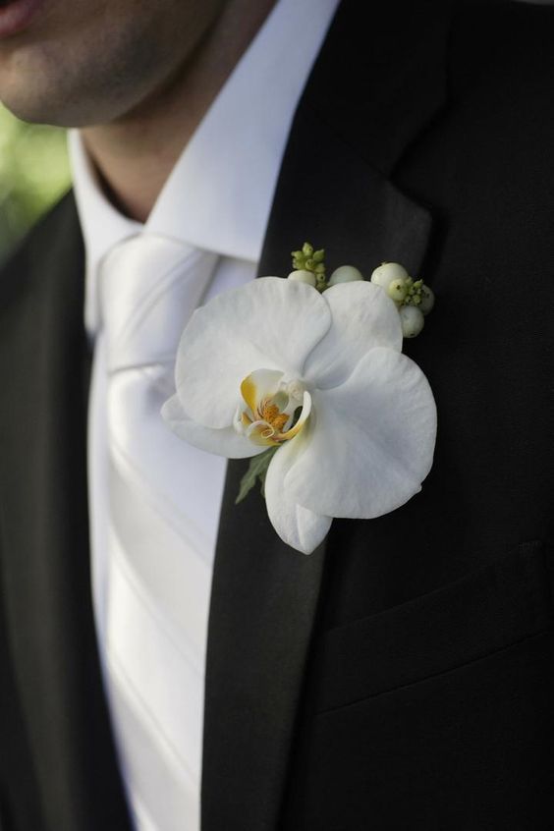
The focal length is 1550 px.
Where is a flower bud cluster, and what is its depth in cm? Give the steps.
Pixel: (406, 296)
Opposite edges: (384, 262), (422, 327)
Size in pixels = sqrt((422 - 384)^2 + (327 - 262)^2) = 75 px
Real size ≈ 2.5 cm
Distance = focal length * real size / size in pixels = 1550 * 2.5 / 75 = 51.7 cm
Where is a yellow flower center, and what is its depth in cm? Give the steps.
Pixel: (271, 408)
Opposite edges: (265, 445), (276, 371)
Size in pixels = sqrt((276 - 265)^2 + (445 - 371)^2) = 75 px
Real size ≈ 2.3 cm
Distance = focal length * real size / size in pixels = 1550 * 2.3 / 75 = 47.5 cm
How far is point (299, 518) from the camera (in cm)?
49.2
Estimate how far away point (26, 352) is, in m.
0.74
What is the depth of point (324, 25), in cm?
60.6
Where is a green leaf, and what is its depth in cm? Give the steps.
Pixel: (255, 473)
Opposite edges: (236, 504), (272, 447)
Size in pixels = sqrt((272 - 236)^2 + (504 - 447)^2) = 67 px
Real size ≈ 2.2 cm
Distance = focal length * real size / size in pixels = 1550 * 2.2 / 67 = 50.9 cm
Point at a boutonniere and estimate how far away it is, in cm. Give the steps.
Pixel: (312, 391)
Opposite edges: (262, 279), (365, 518)
Size in pixels = sqrt((365 - 262)^2 + (518 - 279)^2) = 260 px
Real size ≈ 8.2 cm
Distance = focal length * real size / size in pixels = 1550 * 8.2 / 260 = 48.9 cm
